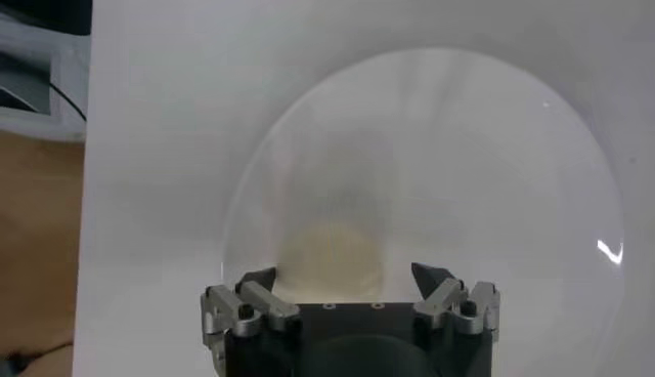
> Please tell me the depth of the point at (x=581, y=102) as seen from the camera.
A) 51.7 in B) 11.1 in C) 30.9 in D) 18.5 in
B) 11.1 in
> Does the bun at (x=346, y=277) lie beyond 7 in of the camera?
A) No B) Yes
B) Yes
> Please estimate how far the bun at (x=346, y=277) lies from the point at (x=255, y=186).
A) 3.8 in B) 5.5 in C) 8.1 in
A) 3.8 in
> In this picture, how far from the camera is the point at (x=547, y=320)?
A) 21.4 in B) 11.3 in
B) 11.3 in
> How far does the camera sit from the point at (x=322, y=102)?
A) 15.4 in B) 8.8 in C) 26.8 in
B) 8.8 in
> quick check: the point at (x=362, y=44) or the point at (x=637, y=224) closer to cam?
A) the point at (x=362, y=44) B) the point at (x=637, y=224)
A) the point at (x=362, y=44)
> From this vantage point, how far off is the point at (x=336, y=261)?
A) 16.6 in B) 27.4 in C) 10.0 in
C) 10.0 in
